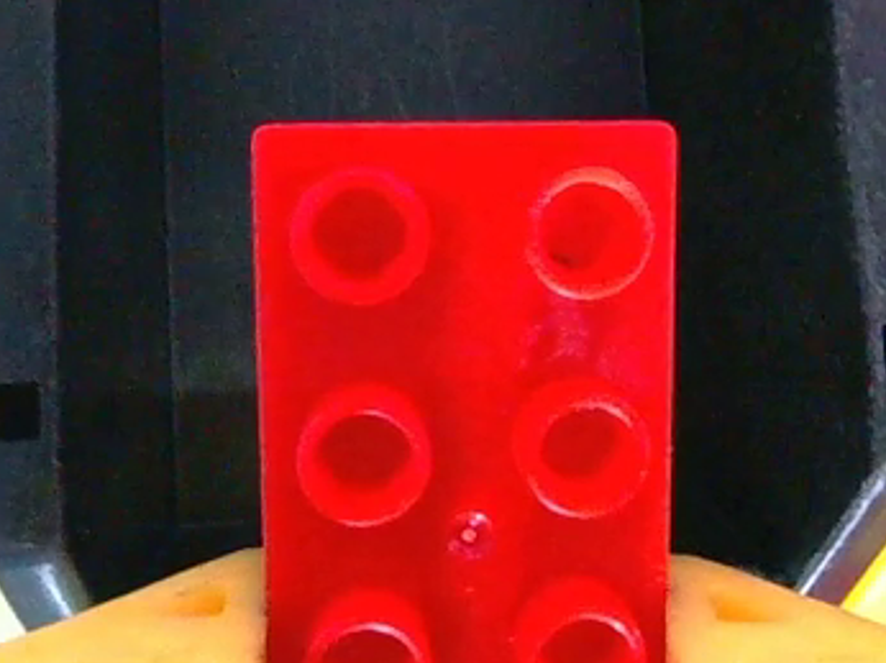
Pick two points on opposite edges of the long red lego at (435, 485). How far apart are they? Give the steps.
Physical size ≈ 2.9 cm
Edge pixels: (265, 485), (667, 485)
Size in the image = 667 − 265 = 402 px
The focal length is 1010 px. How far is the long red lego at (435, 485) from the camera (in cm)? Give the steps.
Distance = focal length × physical size / size in the image = 1010 × 2.9 / 402 = 7.3 cm
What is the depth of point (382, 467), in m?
0.071
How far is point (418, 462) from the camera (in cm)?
6.9
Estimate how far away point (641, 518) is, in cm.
7.2
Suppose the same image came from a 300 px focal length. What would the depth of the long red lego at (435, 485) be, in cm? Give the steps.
Distance = focal length × physical size / size in the image = 300 × 2.9 / 402 = 2.2 cm
